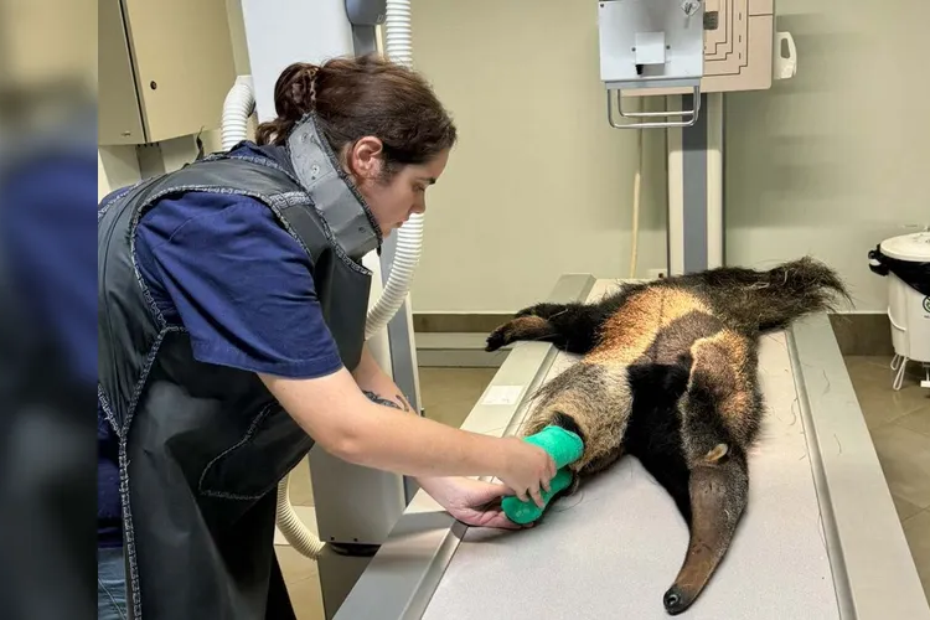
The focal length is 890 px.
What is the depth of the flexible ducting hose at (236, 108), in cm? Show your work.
Opposite edges: (239, 75), (232, 148)
Real size ≈ 12.8 cm
Size in pixels = √((239 − 232)² + (148 − 75)²) = 73 px
Depth = focal length × real size ÷ size in pixels = 890 × 12.8 ÷ 73 = 156.1 cm
